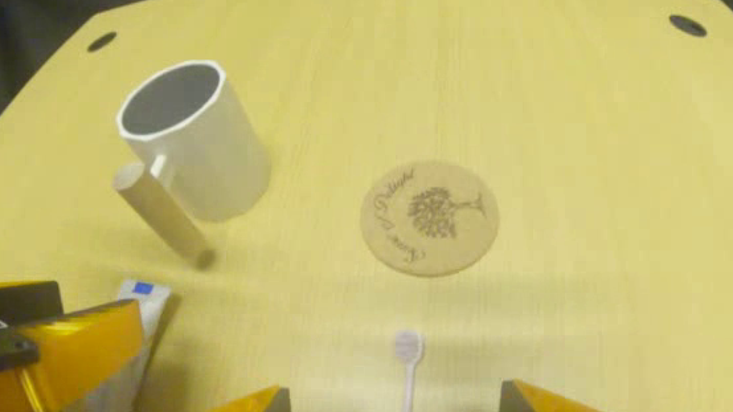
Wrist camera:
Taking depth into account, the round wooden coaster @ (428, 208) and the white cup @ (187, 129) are 15.8 cm apart.
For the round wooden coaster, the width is 8.8 cm.
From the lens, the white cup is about 20.9 cm away.
